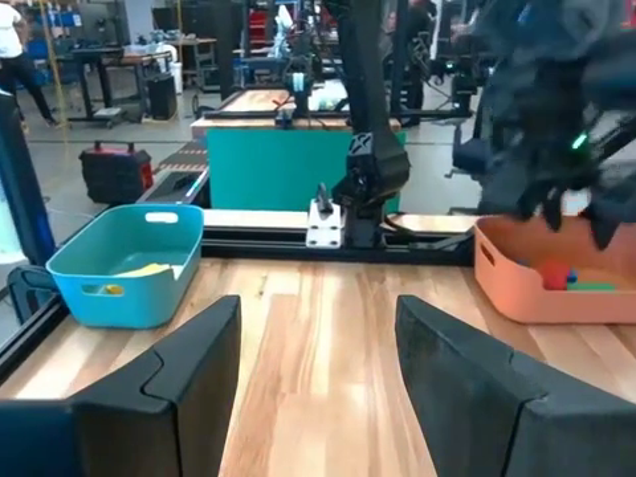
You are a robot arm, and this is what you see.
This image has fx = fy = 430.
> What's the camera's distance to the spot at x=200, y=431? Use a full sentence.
Seen from the camera, the spot at x=200, y=431 lies at a depth of 0.07 meters.
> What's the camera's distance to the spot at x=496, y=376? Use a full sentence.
Seen from the camera, the spot at x=496, y=376 lies at a depth of 0.07 meters.
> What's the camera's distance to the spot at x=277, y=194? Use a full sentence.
Seen from the camera, the spot at x=277, y=194 lies at a depth of 1.62 meters.
